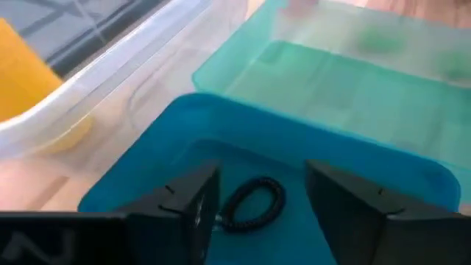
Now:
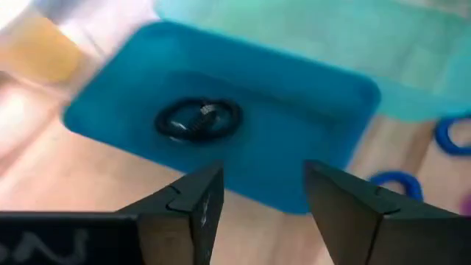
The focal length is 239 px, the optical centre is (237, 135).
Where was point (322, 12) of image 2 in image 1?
[348, 83]
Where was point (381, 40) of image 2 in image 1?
[410, 113]
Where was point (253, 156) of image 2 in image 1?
[301, 249]
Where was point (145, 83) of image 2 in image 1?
[167, 157]
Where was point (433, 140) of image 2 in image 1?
out of view
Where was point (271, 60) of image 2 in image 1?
[314, 136]
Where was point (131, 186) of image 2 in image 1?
out of view
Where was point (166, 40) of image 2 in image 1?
[197, 110]
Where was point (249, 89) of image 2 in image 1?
[286, 165]
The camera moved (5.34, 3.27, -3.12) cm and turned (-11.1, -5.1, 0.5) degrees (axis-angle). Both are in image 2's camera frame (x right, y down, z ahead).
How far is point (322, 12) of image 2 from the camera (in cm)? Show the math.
Same point in image 1: (348, 83)
Lens distortion: small
Without the rotation = (348, 83) rotated by (11.1, 5.1, -0.5) degrees = (383, 26)
Disparity in x = 383 - 322 = 61 px
Pixels from centre = 383 - 237 = 146 px
Depth = (focal length * move right - pixels from centre * move ahead) / disparity = (239 * 5.34 - 146 * (-3.12)) / 61 = (1276.26 - (-455.52)) / 61 = 1731.78 / 61 = 28.4 cm
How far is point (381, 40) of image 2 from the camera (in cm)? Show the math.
Same point in image 1: (410, 113)
Lens distortion: small
Without the rotation = (410, 113) rotated by (11.1, 5.1, -0.5) degrees = (452, 59)
Disparity in x = 452 - 381 = 71 px
Pixels from centre = 452 - 237 = 215 px
Depth = (focal length * move right - pixels from centre * move ahead) / disparity = (239 * 5.34 - 215 * (-3.12)) / 71 = (1276.26 - (-670.8)) / 71 = 1947.06 / 71 = 27.4 cm
